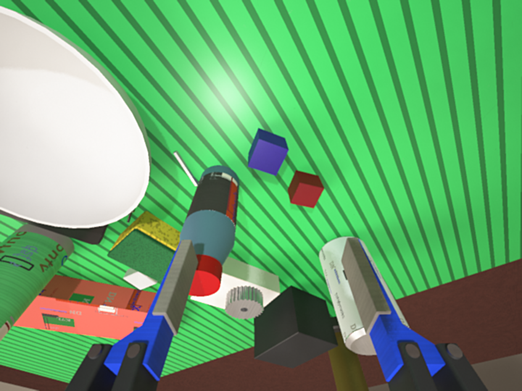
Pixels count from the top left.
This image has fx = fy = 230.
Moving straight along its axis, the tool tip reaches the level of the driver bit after 11.8 centimetres.
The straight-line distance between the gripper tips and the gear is 20.3 centimetres.
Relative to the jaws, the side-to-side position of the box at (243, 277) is 3.1 centimetres to the left.
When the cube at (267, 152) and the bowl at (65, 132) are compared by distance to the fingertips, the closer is the cube.
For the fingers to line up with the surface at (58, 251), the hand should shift 25.6 centimetres to the left.
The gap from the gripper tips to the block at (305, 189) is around 11.1 centimetres.
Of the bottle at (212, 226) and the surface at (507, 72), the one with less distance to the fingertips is the bottle at (212, 226).
